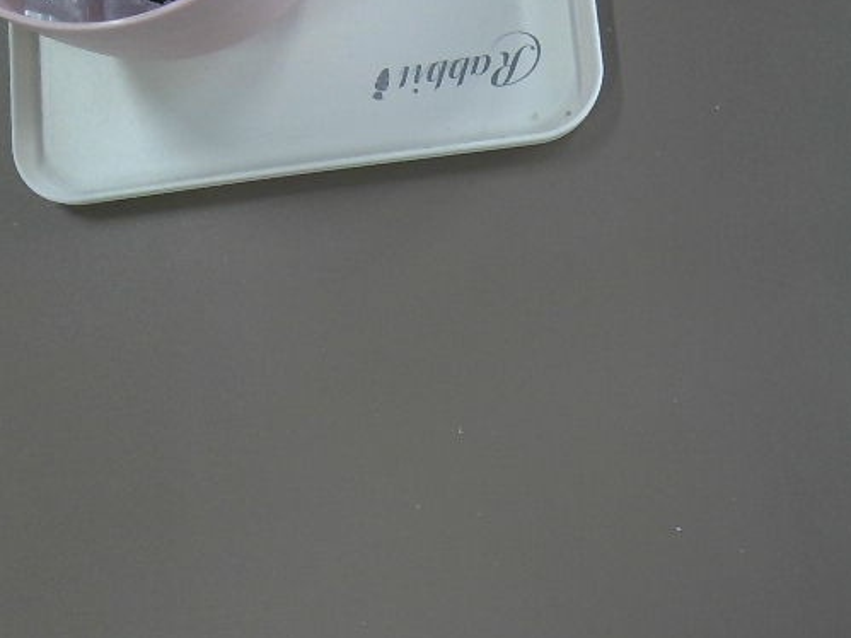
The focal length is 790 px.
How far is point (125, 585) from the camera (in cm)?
39.6
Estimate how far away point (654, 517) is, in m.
0.38
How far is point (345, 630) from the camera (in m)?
0.38
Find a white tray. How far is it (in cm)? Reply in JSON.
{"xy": [314, 104], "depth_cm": 40.5}
